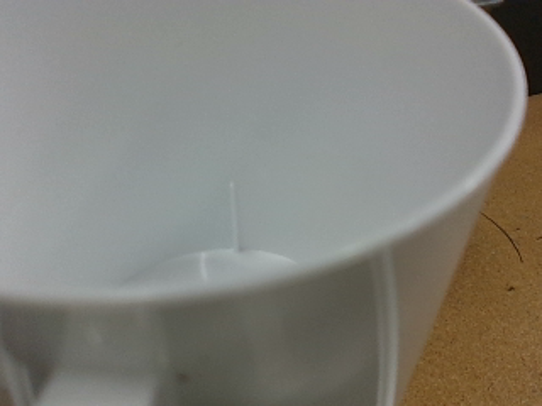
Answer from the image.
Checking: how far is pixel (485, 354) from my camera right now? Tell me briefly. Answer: Relative to the camera, pixel (485, 354) sits at a depth of 46.2 centimeters.
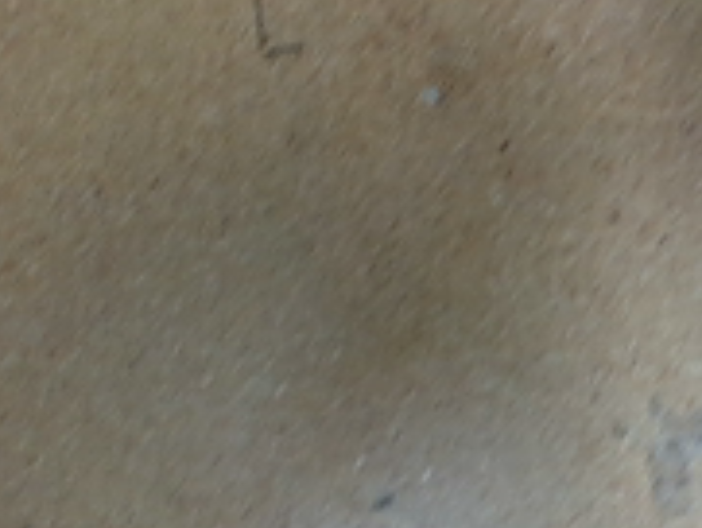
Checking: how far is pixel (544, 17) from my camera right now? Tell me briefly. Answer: Relative to the camera, pixel (544, 17) sits at a depth of 36.8 centimeters.
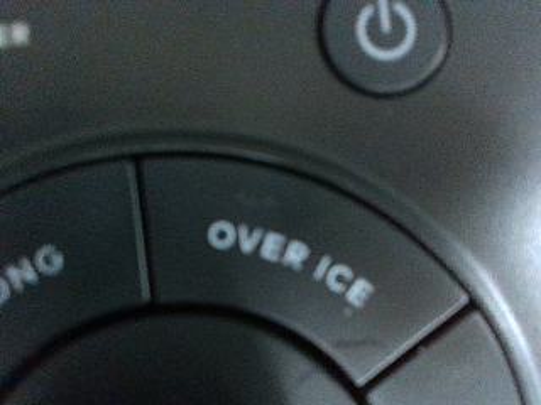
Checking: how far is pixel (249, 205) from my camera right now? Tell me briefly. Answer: Relative to the camera, pixel (249, 205) sits at a depth of 4.6 centimeters.
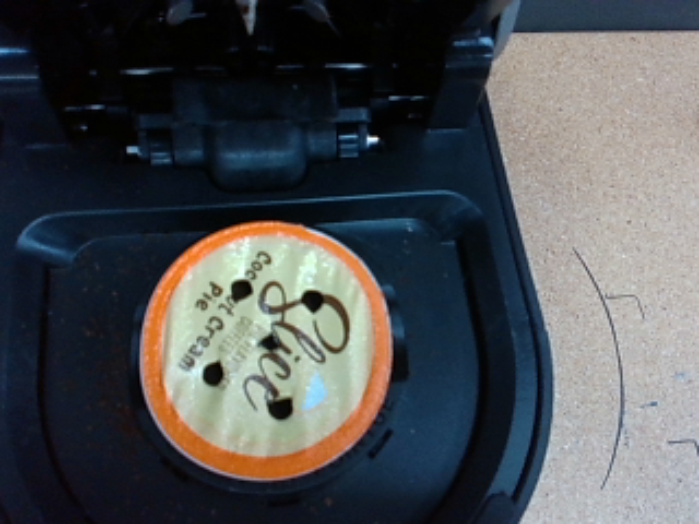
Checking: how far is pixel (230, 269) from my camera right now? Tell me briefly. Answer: Relative to the camera, pixel (230, 269) sits at a depth of 13.6 centimeters.
